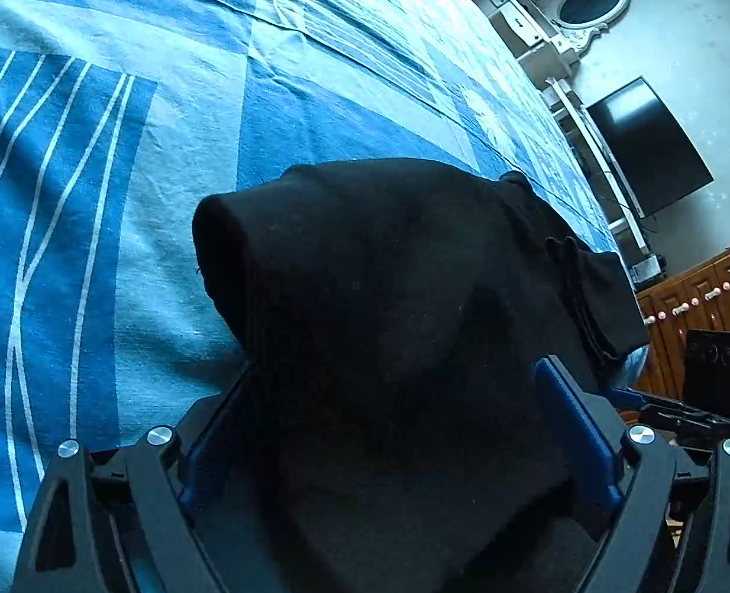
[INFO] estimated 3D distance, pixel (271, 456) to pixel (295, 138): 133 mm
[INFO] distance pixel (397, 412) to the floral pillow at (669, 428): not in this picture
